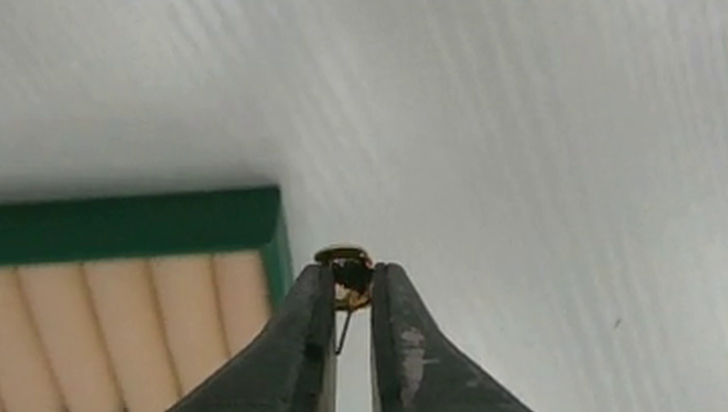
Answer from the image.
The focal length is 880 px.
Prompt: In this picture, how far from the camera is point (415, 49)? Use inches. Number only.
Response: 8.0

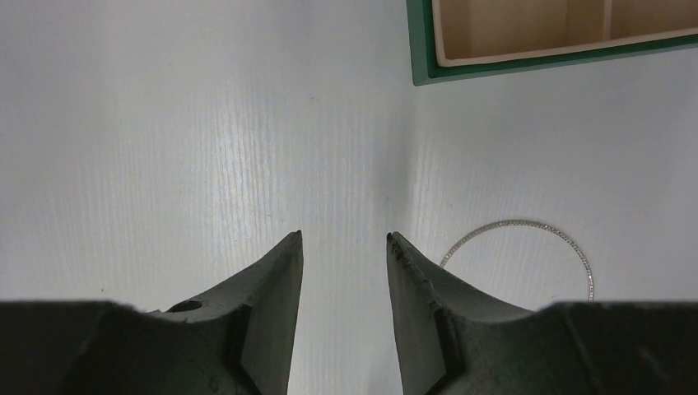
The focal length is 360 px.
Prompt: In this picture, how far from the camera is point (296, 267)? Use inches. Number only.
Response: 4.8

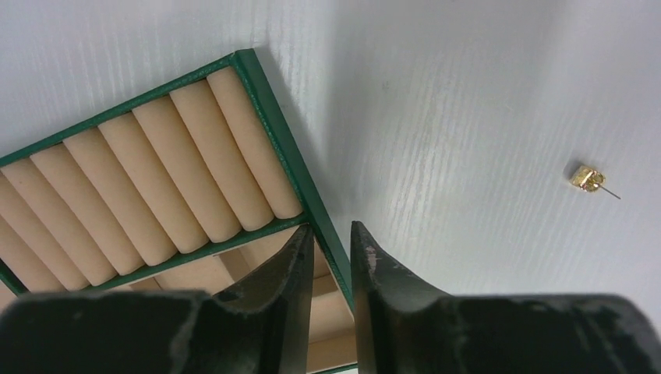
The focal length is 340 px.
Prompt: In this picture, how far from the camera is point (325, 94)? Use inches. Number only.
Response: 5.5

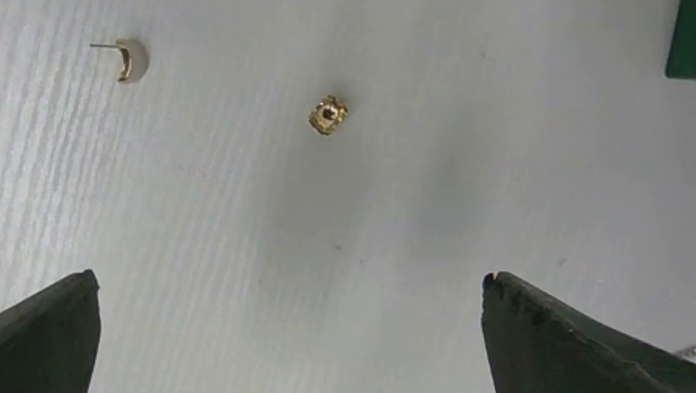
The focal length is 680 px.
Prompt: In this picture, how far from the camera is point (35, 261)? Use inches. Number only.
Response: 8.9

